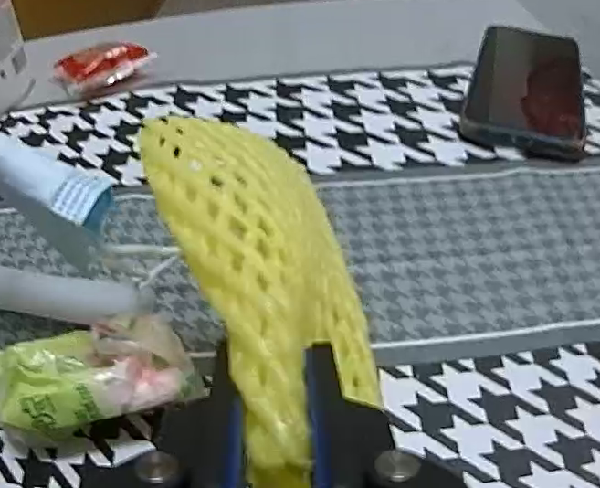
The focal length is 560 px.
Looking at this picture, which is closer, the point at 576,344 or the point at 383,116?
the point at 576,344

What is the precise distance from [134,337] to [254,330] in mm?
105

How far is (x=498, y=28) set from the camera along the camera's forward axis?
0.403m

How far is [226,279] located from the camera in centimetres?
10.9

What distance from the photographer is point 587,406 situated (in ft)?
0.611

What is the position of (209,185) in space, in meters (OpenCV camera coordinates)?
(-0.020, -0.013, 0.123)

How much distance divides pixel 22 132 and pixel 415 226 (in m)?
0.287

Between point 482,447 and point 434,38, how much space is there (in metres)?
0.340

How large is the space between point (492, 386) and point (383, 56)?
28.3 centimetres

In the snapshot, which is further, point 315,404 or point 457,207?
point 457,207

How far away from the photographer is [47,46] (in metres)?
0.491

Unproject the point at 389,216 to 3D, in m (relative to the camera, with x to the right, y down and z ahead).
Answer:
(0.044, -0.013, 0.272)

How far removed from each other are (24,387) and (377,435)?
0.140m

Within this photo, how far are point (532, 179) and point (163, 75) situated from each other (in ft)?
0.917

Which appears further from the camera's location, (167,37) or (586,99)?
(167,37)

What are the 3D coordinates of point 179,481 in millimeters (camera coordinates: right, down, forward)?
(-17, 34, 73)

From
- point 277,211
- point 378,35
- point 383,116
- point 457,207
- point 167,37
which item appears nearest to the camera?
point 277,211

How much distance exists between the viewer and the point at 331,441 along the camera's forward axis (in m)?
0.083

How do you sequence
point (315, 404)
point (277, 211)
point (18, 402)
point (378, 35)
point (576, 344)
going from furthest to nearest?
point (378, 35), point (576, 344), point (18, 402), point (277, 211), point (315, 404)

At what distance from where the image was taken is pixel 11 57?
1.272 ft

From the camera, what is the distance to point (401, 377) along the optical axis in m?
0.206

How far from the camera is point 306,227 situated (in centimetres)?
13.0

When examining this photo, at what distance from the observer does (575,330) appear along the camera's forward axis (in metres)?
0.212
